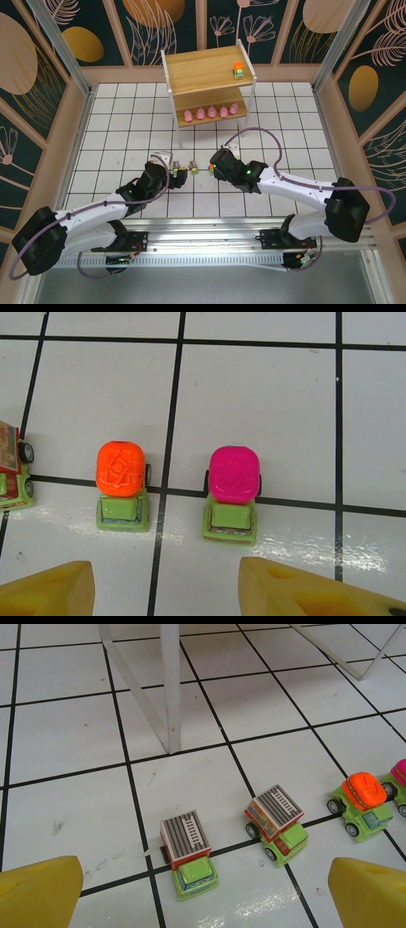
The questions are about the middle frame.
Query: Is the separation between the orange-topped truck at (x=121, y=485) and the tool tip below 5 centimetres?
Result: Nope.
